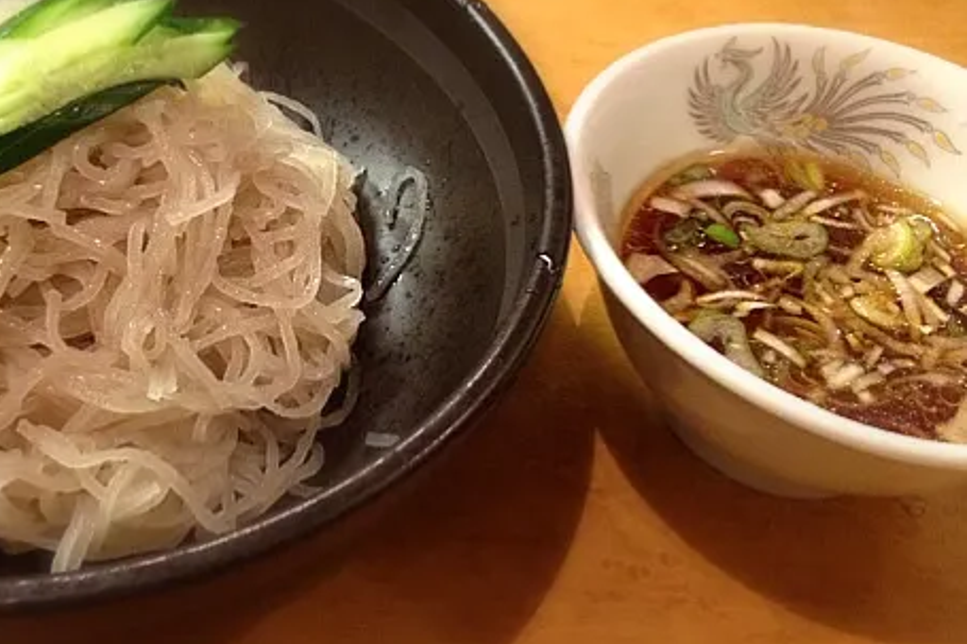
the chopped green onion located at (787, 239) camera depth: 47.7 cm
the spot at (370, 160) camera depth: 49.8 cm
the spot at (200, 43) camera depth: 45.7 cm
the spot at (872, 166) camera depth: 49.0 cm
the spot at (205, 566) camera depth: 37.5 cm
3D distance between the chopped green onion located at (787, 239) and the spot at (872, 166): 3.3 cm
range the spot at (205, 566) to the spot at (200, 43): 13.4 cm
